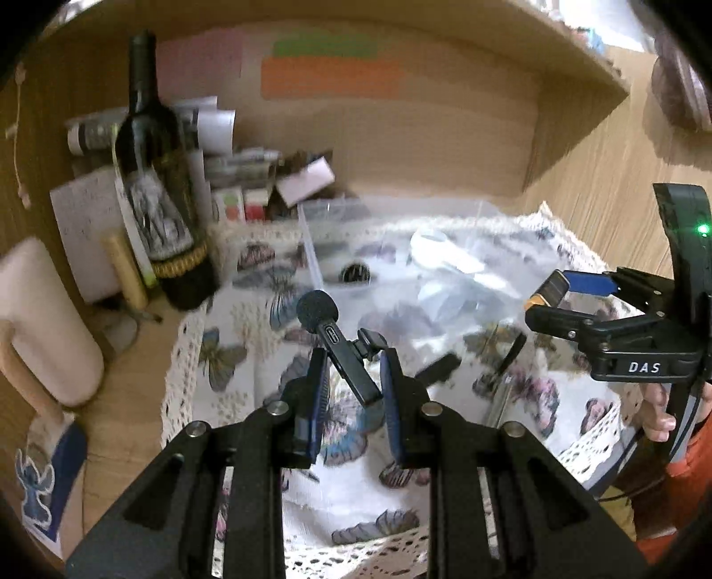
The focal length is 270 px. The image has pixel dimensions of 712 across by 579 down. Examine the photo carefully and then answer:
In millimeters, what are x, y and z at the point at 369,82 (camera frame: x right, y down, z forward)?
(20, -304, 322)

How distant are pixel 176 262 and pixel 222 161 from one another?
12.5 centimetres

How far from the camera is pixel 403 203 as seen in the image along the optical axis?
32.2cm

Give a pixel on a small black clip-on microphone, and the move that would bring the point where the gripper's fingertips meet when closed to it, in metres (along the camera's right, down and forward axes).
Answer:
(338,343), offset (-0.008, -0.009, -0.007)

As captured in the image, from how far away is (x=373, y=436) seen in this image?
16.9 cm

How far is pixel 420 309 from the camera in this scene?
0.212 meters

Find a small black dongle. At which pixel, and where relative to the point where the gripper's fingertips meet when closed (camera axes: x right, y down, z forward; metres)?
(438, 367), offset (0.069, 0.032, 0.082)

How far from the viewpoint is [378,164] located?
412mm

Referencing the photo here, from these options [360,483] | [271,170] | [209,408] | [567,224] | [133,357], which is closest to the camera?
[360,483]

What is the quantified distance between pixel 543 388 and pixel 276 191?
1.233ft

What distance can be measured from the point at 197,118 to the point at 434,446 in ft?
1.032

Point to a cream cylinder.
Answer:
[40,320]

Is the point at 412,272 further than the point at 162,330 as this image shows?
Yes

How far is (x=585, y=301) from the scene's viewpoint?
284 mm

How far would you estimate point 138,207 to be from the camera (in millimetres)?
177

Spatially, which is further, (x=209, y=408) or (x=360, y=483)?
(x=209, y=408)

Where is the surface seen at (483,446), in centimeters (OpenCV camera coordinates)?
(3.7, 4.6, 6.3)

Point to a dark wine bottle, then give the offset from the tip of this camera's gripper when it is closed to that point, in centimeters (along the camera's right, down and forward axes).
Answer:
[155, 178], offset (-16.8, -12.6, 4.1)

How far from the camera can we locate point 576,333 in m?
0.121

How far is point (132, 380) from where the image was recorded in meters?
0.183

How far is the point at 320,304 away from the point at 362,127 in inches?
13.55

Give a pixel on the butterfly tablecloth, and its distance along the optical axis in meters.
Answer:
(249, 392), 0.184 meters
